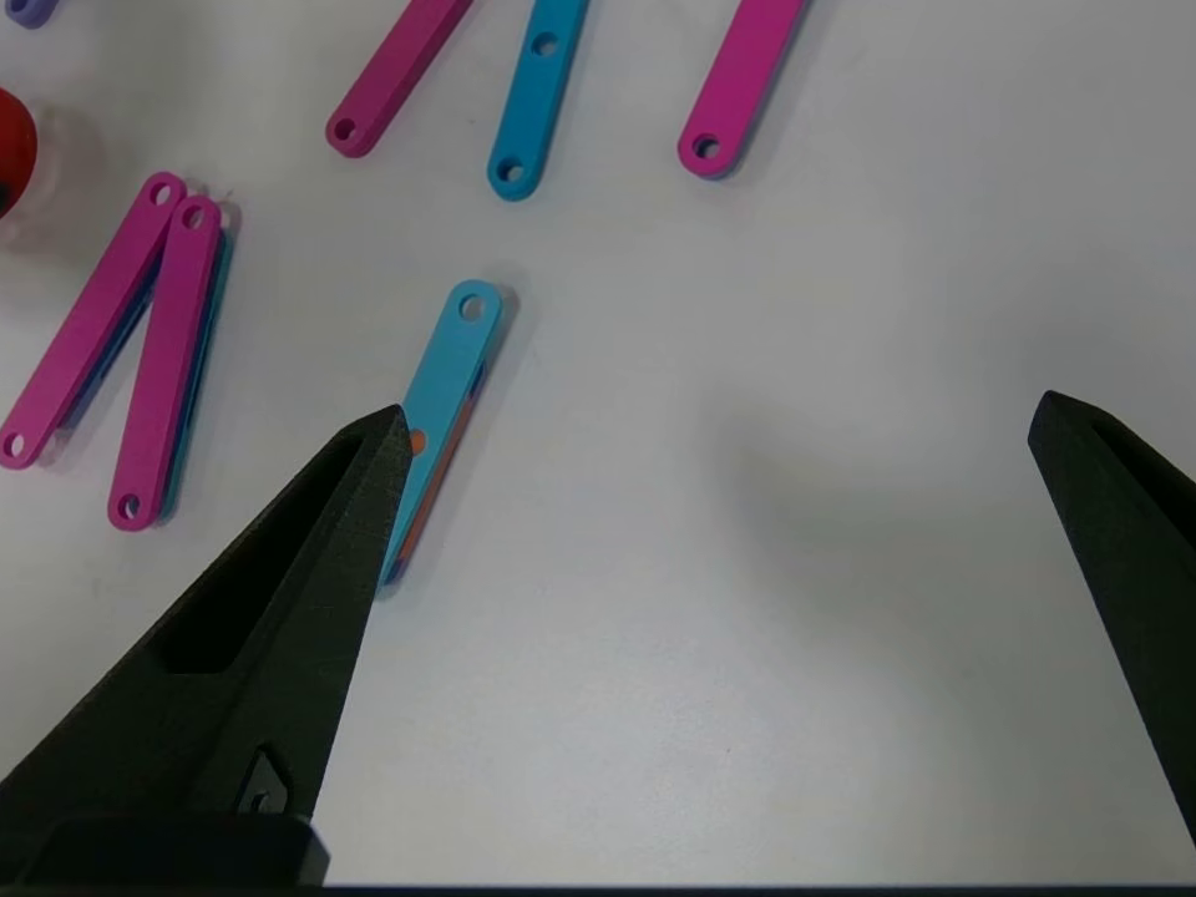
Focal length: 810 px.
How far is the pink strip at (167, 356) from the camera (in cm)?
30.4
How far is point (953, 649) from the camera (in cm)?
23.9
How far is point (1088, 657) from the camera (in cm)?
23.1
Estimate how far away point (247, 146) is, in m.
0.325
